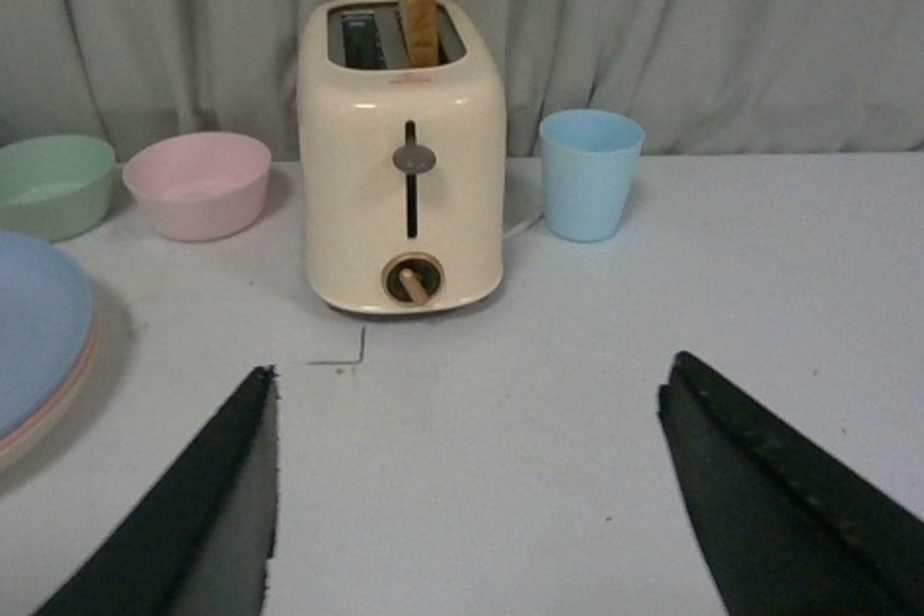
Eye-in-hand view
<question>What is the true length of the cream toaster, not its size in pixels, in m? Tell me briefly.</question>
<answer>Around 0.204 meters, longest side.</answer>
<question>Is the cream toaster more than 0.06 meters wide, edge to edge?</question>
<answer>Yep</answer>
<question>Does the light blue cup have a width larger than 0.16 meters?</question>
<answer>Nope</answer>
<question>Estimate the camera's range to the cream toaster. In m, please. Tell me briefly.</question>
<answer>Roughly 0.444 meters from the viewpoint.</answer>
<question>What's the distance from my viewpoint to the light blue cup, in m? Answer in a sentence.</question>
<answer>The depth is 0.575 meters.</answer>
